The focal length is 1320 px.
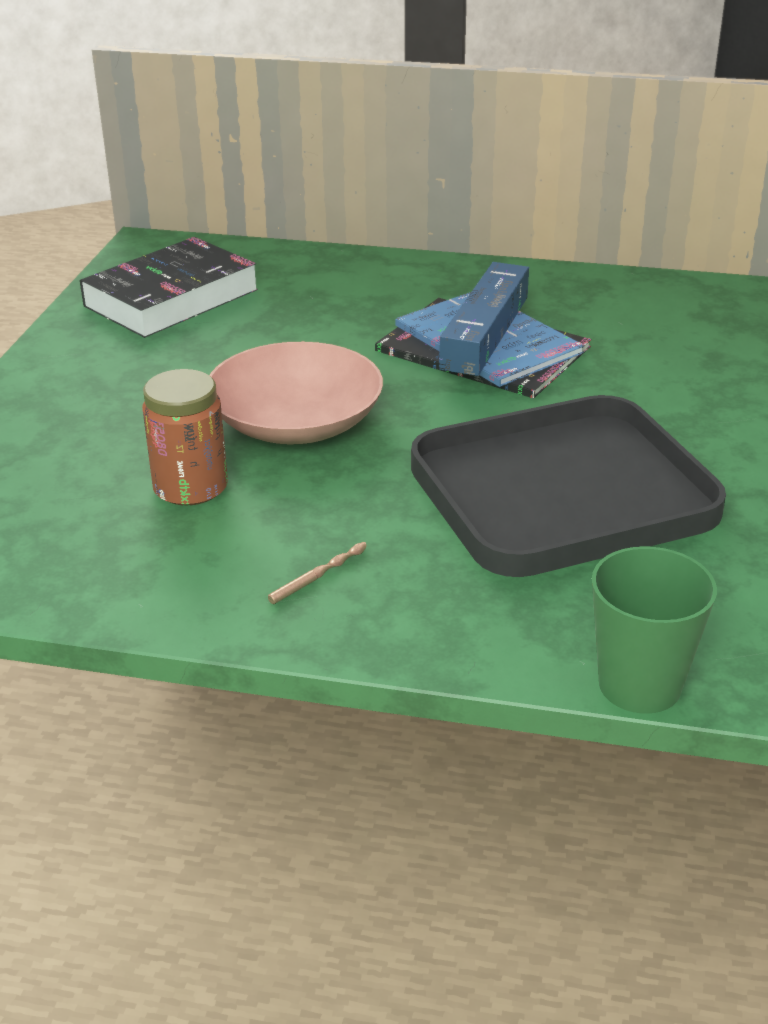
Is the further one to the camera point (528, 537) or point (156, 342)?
point (156, 342)

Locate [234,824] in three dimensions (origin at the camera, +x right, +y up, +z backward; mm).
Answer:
(-218, -456, -1921)

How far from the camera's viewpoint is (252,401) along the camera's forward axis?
1.389 m

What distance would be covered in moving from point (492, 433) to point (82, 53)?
2.780m

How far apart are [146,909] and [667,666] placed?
3.515ft

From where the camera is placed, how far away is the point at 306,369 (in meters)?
1.419

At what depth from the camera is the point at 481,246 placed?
67.16 inches

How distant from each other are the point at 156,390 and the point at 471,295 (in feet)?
1.422

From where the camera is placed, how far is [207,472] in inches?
48.27

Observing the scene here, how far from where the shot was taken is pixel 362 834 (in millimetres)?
1903

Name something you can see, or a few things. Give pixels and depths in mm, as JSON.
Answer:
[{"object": "box", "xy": [483, 319], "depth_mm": 1427}, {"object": "bowl", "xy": [296, 391], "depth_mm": 1410}]

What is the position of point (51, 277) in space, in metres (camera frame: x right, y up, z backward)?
(-0.876, 0.618, -3.467)

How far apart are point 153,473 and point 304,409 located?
0.210 m

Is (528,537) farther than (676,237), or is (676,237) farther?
(676,237)

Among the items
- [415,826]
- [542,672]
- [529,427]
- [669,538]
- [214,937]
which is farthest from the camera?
[415,826]

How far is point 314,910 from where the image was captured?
1.794 metres

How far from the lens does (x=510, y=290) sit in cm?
148.6

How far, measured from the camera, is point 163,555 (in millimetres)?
1181
